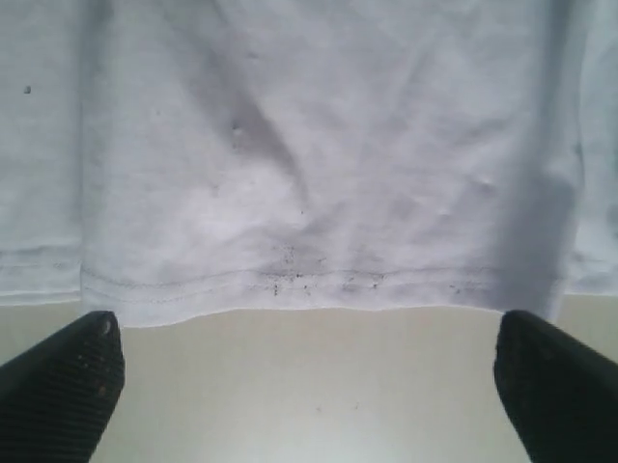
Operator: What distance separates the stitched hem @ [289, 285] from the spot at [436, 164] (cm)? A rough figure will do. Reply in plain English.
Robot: Just about 9 cm.
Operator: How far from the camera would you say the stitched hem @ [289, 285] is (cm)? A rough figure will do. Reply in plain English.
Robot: I'd say 23 cm.
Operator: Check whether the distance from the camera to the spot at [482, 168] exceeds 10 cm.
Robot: Yep.
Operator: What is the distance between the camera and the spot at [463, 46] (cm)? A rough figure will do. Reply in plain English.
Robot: 20 cm, roughly.
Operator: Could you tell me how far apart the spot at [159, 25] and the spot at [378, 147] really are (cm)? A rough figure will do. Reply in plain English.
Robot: roughly 10 cm
